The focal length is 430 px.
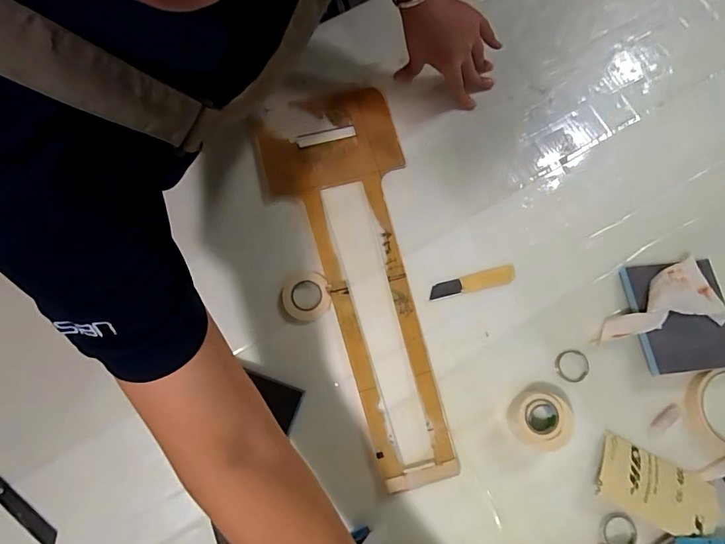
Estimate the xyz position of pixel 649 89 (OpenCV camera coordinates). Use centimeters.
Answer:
(37.5, -23.9, 56.7)

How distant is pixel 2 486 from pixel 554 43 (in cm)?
82.2

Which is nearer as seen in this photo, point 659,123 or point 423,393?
point 423,393

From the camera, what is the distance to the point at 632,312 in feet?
1.586

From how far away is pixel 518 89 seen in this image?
555mm

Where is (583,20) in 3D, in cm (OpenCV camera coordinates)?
(29.8, -33.8, 58.6)

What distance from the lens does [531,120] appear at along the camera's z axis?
551 mm

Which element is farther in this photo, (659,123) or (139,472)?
(659,123)

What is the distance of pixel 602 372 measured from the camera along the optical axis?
0.474 metres

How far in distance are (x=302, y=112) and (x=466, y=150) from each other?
0.681 ft

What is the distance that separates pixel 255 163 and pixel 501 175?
301 millimetres

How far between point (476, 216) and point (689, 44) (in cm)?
39.2

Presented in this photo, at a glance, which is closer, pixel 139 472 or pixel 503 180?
pixel 139 472

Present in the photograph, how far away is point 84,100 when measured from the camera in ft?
0.636

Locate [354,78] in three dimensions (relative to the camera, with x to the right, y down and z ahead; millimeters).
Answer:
(-10, -246, 553)

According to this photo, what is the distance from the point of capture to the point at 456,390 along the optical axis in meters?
0.469

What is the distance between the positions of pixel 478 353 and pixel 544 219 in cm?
18.1

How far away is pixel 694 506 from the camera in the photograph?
0.441 metres

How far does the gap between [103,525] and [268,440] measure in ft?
0.890

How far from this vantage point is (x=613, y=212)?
20.73 inches

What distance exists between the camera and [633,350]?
0.482 meters
